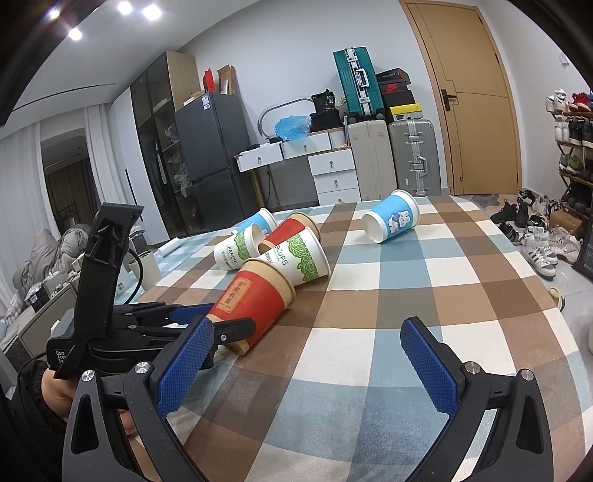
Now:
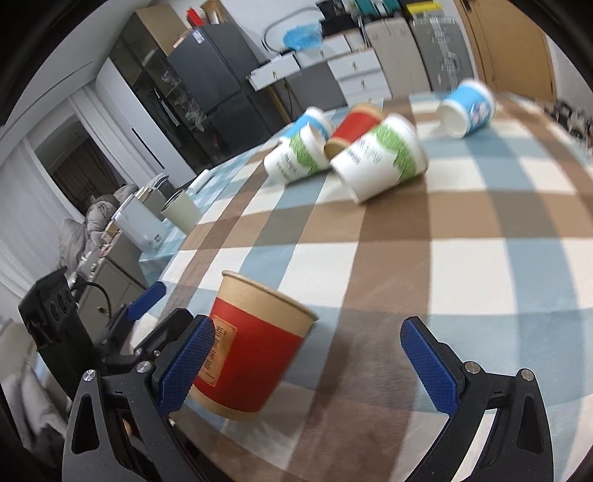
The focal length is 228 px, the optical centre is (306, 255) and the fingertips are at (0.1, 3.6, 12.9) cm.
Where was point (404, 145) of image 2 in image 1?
[306, 253]
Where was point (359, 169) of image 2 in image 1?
[271, 267]
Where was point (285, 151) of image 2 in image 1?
[230, 243]
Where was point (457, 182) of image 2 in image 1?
[354, 283]
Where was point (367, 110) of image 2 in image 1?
[300, 218]
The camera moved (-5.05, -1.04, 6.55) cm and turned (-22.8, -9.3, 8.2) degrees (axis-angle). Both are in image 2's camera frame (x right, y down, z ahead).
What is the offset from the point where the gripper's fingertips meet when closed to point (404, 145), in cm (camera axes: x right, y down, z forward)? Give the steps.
Match in image 1: (306, 253)
Lens distortion: too large to triangulate
Estimated depth ~ 16.8 cm
Right of the camera ~ 8.5 cm
Down from the camera ~ -9.5 cm
Offset = (right, down, depth) - fingertips = (8.5, -9.5, 16.8) - (0.1, 3.6, 12.9) = (8.4, -13.1, 3.9) cm
Between the fingers? no
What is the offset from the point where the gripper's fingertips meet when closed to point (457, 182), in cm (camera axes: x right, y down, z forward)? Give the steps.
Match in image 1: (354, 283)
Lens distortion: too large to triangulate
Estimated depth ~ 18.0 cm
Right of the camera ~ 14.9 cm
Down from the camera ~ -7.1 cm
Offset = (right, down, depth) - fingertips = (14.9, -7.1, 18.0) - (0.1, 3.6, 12.9) = (14.8, -10.7, 5.1) cm
Between the fingers? no
